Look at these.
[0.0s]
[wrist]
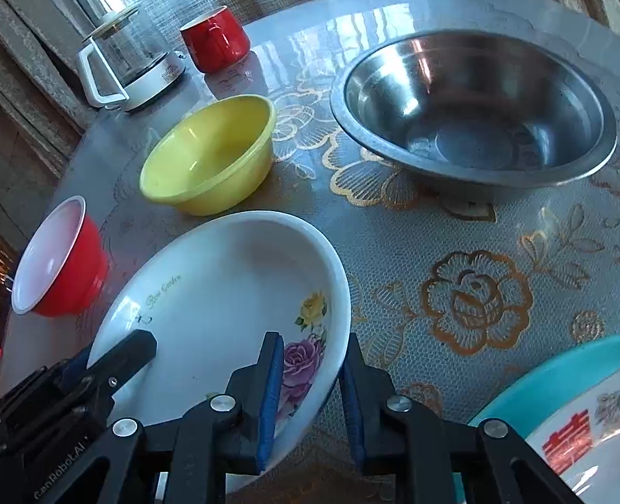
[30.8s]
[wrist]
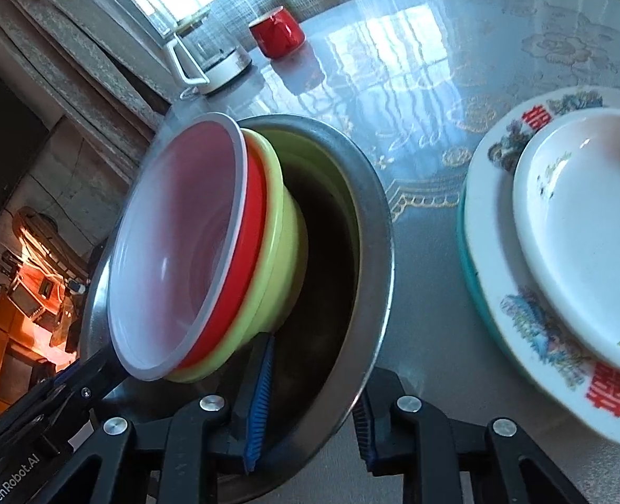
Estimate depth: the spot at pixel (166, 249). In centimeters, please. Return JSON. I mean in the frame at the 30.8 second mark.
{"answer_cm": 16.5}
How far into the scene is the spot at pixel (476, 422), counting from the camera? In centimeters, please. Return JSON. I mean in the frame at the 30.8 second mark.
{"answer_cm": 11.2}
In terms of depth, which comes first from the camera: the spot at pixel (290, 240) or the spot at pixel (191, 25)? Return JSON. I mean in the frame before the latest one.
{"answer": "spot at pixel (290, 240)"}
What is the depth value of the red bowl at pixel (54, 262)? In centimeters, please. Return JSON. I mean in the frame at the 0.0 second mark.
{"answer_cm": 24.0}
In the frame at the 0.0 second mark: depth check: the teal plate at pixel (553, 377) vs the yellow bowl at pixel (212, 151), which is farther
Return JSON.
{"answer": "yellow bowl"}
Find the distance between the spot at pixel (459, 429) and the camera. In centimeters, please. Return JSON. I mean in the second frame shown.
{"answer_cm": 6.7}
